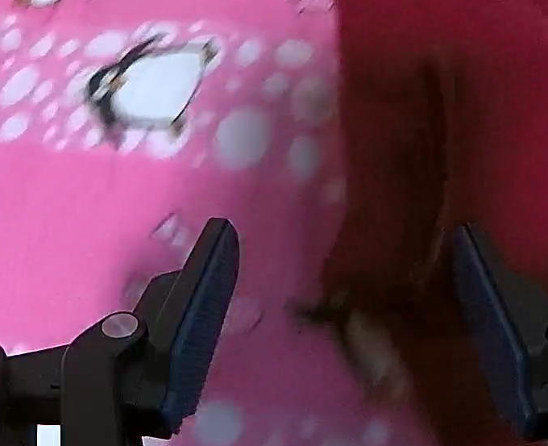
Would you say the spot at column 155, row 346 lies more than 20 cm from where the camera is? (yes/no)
No.
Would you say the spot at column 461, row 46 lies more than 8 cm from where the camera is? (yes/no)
Yes.
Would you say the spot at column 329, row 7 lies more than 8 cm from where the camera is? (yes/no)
Yes.
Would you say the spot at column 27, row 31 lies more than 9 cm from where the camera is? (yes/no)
Yes.
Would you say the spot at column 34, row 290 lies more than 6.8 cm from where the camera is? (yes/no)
Yes.
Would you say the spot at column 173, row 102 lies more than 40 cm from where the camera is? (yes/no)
No.
